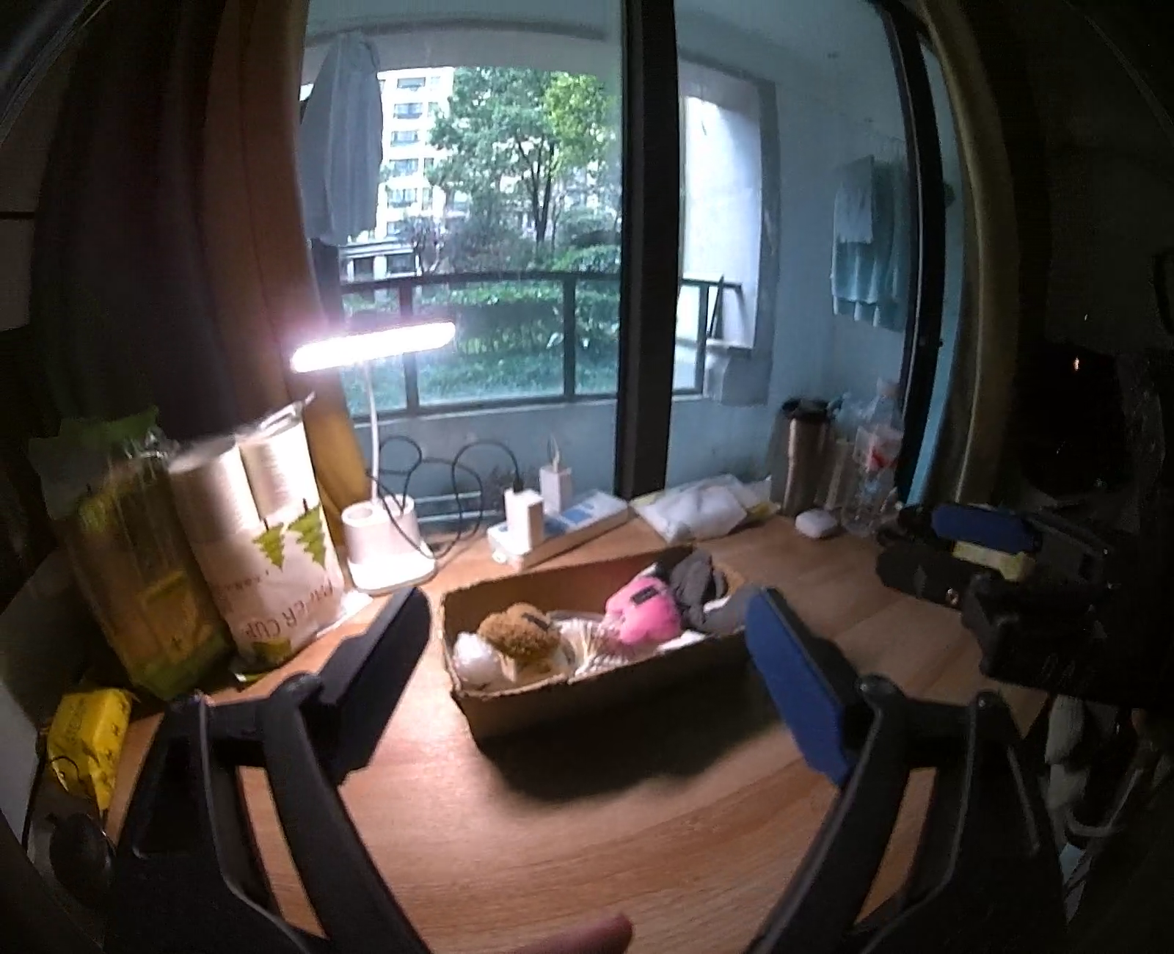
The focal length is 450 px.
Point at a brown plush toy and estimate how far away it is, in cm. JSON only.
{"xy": [523, 634], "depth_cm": 32.3}
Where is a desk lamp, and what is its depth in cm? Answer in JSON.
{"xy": [389, 558], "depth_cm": 49.2}
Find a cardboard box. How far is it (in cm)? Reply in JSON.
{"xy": [585, 588], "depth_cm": 42.3}
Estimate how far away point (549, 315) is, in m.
0.670
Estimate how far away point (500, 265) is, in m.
0.615
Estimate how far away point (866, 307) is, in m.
1.565
